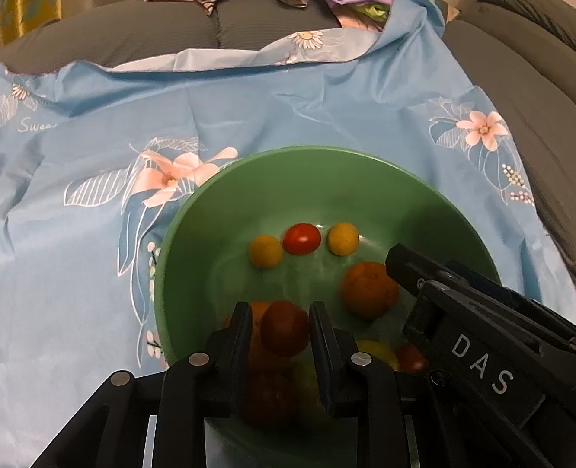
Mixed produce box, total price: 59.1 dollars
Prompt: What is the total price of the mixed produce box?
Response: The mixed produce box costs 59.1 dollars in total.

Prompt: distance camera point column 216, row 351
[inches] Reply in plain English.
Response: I'd say 3.2 inches.

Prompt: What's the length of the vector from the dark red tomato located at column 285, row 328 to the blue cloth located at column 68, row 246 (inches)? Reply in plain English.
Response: 8.7 inches

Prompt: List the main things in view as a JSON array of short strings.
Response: ["green bowl", "small round red and yellow fruits or vegetables", "blue flowered cloth", "black gripper"]

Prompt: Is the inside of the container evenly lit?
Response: No, its lower part is in shadow and looks much darker than the upper part.

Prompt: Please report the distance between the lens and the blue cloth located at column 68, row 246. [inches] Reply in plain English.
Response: Around 7.3 inches.

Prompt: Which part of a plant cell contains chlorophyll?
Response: The chloroplasts

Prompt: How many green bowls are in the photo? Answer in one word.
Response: One

